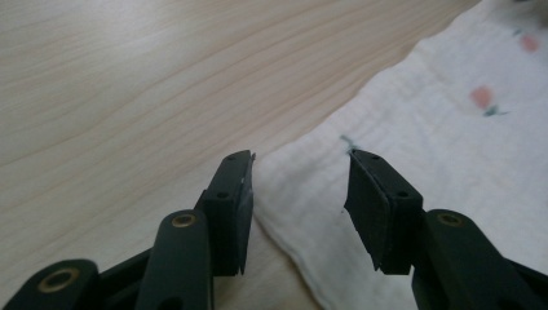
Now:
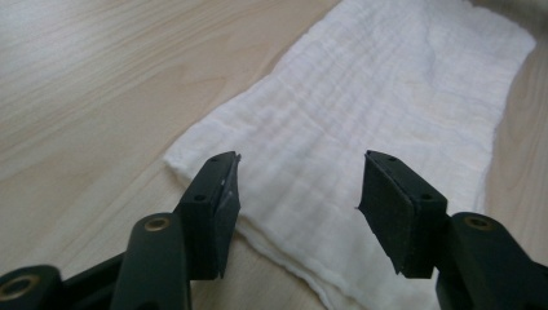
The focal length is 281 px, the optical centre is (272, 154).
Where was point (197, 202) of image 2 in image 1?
on the gripper
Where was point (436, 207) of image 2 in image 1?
on the gripper
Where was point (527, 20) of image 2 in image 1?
out of view
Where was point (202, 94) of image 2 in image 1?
hidden
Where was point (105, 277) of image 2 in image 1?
on the gripper
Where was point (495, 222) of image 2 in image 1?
on the gripper
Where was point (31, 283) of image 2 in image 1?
on the gripper
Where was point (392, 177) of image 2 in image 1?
on the gripper
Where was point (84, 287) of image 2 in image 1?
on the gripper
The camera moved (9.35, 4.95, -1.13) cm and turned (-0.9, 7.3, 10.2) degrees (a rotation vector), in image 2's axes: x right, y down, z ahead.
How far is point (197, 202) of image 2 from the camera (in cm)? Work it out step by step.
In image 1: it moves with the camera, so can't triangulate
Depth by eye ≈ 6.8 cm
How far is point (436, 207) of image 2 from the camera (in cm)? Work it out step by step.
In image 1: it moves with the camera, so can't triangulate
Depth by eye ≈ 6.7 cm
